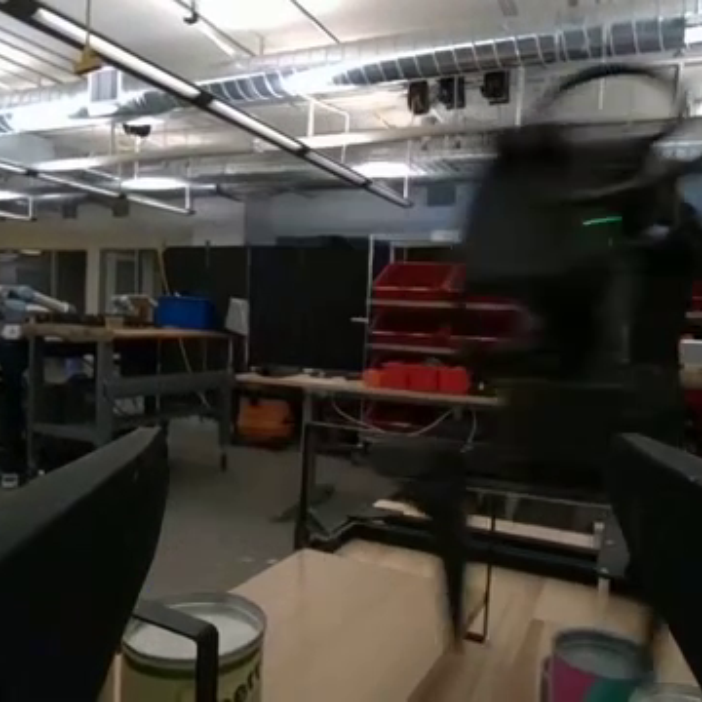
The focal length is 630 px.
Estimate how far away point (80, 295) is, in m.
5.100
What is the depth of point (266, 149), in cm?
491.5
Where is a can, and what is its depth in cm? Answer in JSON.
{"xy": [595, 671], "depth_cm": 38.9}
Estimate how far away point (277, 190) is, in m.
5.149
